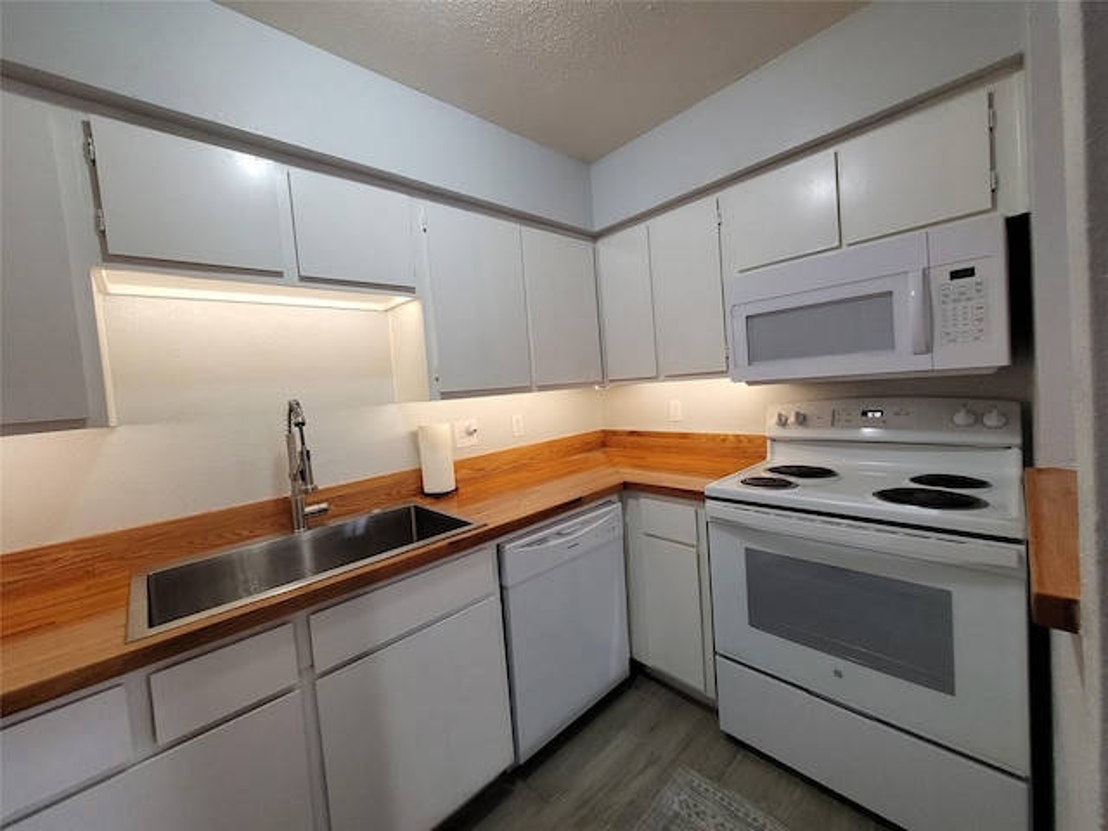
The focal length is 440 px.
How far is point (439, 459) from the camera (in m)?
1.816
